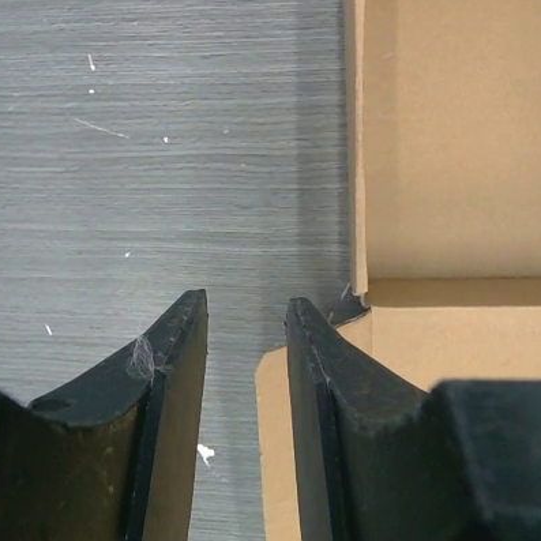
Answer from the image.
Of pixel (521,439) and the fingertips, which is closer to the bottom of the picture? pixel (521,439)
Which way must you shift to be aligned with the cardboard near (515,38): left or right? right
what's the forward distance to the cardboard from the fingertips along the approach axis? around 19.0 cm
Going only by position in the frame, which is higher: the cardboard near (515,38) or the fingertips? the cardboard near (515,38)
